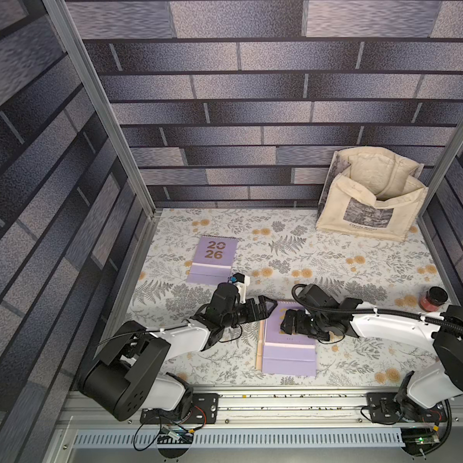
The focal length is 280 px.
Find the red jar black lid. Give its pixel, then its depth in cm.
(435, 296), 92.1 cm
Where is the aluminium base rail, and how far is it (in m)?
(341, 421), 0.746 m
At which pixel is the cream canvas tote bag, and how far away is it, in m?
(377, 193), 1.135 m
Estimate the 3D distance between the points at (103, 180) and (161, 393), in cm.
70.8
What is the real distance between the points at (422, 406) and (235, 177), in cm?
94.8
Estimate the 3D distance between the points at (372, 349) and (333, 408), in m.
0.208
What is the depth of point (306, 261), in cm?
106.6
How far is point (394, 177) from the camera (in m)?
1.045
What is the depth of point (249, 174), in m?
1.142
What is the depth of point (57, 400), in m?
0.733
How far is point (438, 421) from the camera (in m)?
0.704
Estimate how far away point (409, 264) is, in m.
1.059
